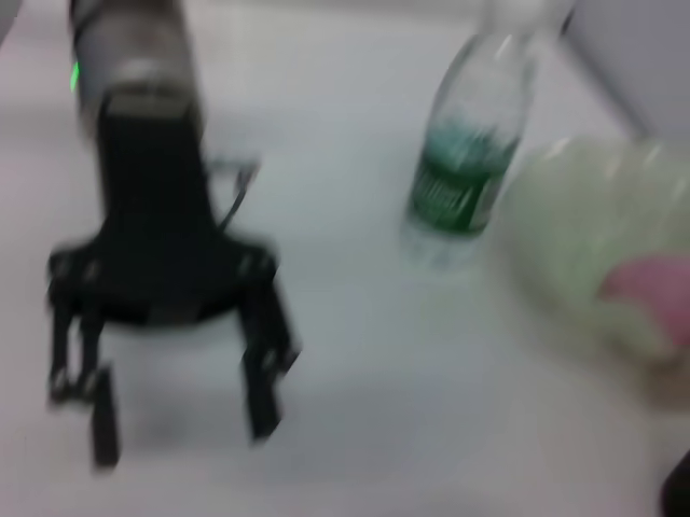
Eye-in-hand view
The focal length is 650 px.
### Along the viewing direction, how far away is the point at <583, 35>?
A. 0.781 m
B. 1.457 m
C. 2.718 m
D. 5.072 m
A

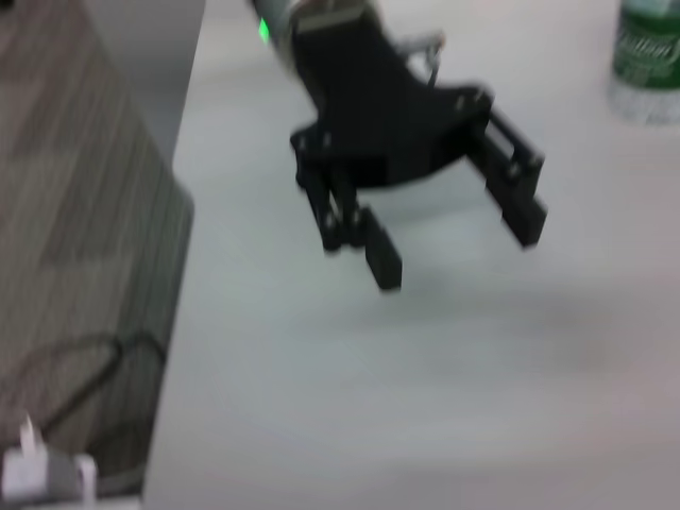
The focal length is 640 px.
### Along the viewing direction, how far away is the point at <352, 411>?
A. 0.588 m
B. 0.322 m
B

